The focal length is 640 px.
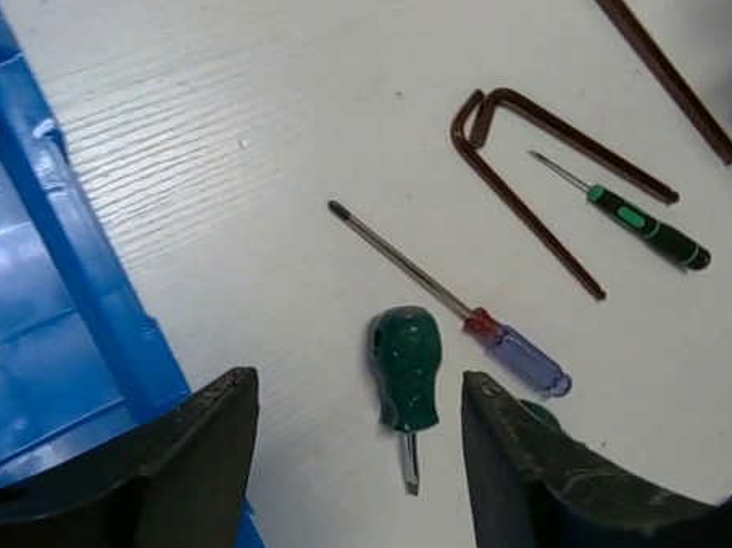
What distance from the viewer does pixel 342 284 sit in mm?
318

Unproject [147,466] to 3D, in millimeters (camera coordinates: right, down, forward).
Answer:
(-30, 27, 86)

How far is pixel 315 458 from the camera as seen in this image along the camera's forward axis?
1.003ft

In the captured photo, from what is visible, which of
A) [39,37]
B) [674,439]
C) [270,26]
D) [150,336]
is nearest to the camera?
[150,336]

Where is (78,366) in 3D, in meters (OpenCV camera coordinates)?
(-0.121, 0.039, 0.266)

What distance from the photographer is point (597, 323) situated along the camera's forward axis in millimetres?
387

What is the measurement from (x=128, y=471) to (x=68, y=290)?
20.2cm

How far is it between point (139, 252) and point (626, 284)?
0.29 m

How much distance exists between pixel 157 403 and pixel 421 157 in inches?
7.49

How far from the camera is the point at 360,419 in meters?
0.32

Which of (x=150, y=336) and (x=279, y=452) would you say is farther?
(x=279, y=452)

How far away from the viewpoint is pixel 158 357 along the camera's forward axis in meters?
0.23

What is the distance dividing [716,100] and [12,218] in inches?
17.50

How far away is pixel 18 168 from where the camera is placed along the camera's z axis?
0.23 metres

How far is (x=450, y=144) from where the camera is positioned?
35.0cm

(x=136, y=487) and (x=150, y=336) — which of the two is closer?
(x=136, y=487)

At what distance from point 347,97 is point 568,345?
0.633 feet

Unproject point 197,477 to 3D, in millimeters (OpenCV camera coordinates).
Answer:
(-27, 33, 101)

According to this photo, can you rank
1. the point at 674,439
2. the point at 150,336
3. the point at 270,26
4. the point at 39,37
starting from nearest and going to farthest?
1. the point at 150,336
2. the point at 39,37
3. the point at 270,26
4. the point at 674,439

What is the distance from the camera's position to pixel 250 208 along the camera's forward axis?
302mm

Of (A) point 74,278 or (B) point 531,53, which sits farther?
(B) point 531,53

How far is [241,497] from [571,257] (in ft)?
0.96

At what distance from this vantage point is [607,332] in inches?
15.35
